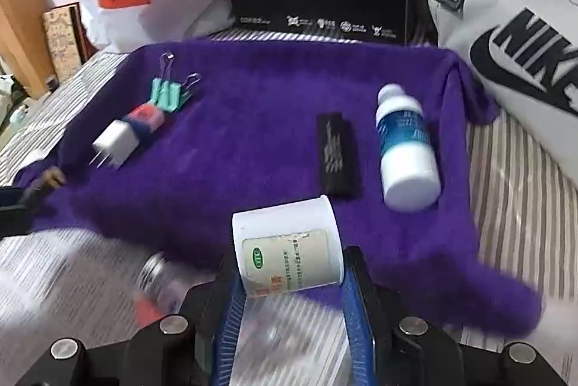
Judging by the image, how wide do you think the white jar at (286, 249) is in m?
0.031 m.
